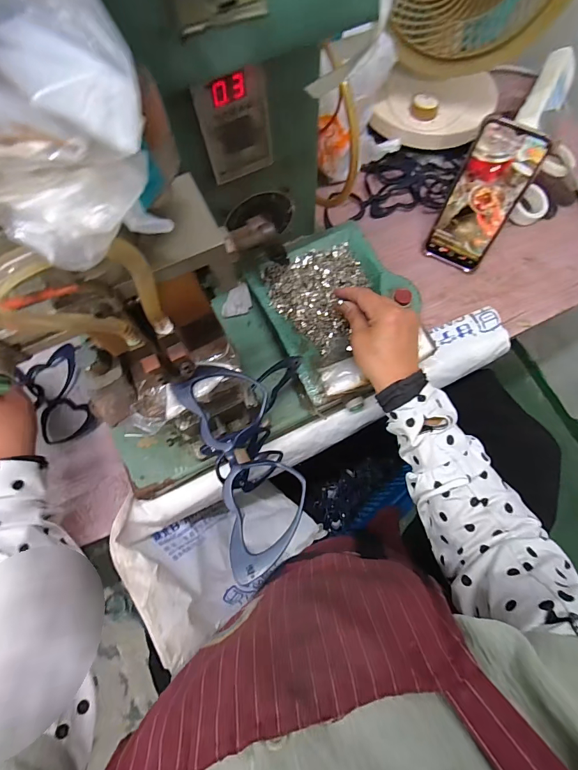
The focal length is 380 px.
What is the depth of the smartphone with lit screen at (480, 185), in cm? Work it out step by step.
Opposite edges: (519, 124), (451, 265)
Real size ≈ 19.0 cm
Apparent size = √((519 − 451)² + (265 − 124)²) = 157 px
Depth = focal length × real size ÷ apparent size = 380 × 19.0 ÷ 157 = 46.0 cm
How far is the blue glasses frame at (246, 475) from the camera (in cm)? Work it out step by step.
Opposite edges: (202, 363), (272, 572)
Real size ≈ 15.3 cm
Apparent size = √((272 − 202)² + (572 − 363)²) = 220 px
Depth = focal length × real size ÷ apparent size = 380 × 15.3 ÷ 220 = 26.4 cm
